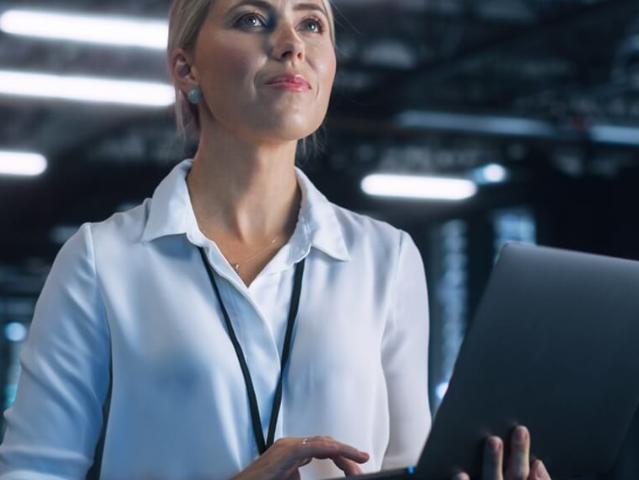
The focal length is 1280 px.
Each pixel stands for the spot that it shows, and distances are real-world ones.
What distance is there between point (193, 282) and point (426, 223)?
6.67 metres

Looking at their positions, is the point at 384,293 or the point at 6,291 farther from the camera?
the point at 6,291

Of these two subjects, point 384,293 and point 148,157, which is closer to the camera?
point 384,293

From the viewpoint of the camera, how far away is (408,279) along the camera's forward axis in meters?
1.41

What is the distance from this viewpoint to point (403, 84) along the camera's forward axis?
15.0m

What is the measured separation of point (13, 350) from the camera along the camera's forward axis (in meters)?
23.9

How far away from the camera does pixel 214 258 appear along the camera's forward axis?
4.31ft

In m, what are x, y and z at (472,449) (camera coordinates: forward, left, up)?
(1.12, -0.14, -0.18)

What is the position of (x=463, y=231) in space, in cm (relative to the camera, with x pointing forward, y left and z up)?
(767, -87, 5)

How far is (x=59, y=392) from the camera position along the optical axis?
1.29m

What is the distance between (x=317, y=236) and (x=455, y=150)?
19.4m

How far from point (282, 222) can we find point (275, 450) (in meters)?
0.33

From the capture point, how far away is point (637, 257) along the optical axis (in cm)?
715

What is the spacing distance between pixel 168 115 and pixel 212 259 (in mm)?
544

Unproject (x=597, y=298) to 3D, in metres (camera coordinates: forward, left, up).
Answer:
(1.18, -0.26, -0.05)

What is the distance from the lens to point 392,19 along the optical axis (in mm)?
14687

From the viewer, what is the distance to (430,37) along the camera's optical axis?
14.5 meters

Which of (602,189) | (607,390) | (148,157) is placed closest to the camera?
(607,390)

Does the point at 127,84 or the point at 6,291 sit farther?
the point at 6,291

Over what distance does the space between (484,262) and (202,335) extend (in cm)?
623

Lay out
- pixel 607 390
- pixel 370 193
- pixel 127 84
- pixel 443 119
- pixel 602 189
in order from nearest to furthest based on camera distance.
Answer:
pixel 607 390, pixel 602 189, pixel 127 84, pixel 370 193, pixel 443 119

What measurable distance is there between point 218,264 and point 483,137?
14.6m

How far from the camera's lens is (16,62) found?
53.8 feet
